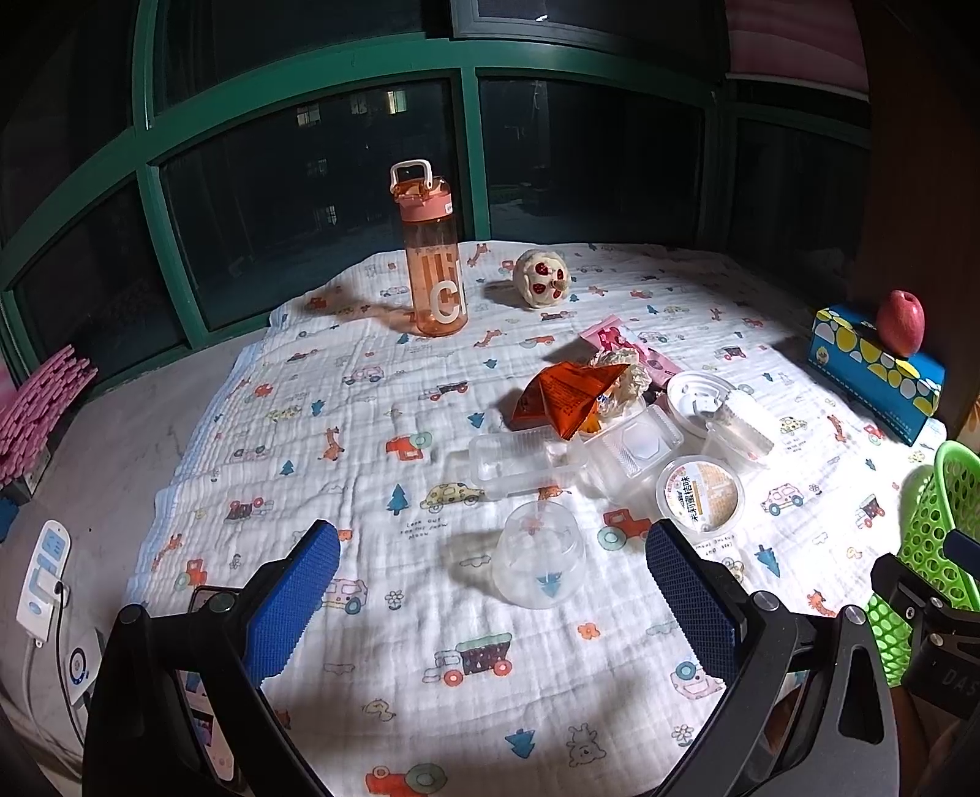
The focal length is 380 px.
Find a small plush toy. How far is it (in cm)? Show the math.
Position in the image: (542, 279)
Edges: (514, 286), (567, 268)
Apparent size = √((567 - 514)² + (286 - 268)²) = 56 px
Actual size ≈ 8.3 cm
Depth = focal length · actual size / apparent size = 380 · 8.3 / 56 = 56.3 cm
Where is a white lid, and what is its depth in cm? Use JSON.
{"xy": [699, 393], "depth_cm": 36.2}
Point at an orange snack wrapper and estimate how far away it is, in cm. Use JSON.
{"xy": [570, 396], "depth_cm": 31.1}
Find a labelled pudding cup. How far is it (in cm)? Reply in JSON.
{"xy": [700, 495], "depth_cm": 23.6}
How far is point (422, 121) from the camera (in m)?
0.511
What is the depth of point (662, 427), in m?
0.289
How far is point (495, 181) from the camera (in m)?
0.615
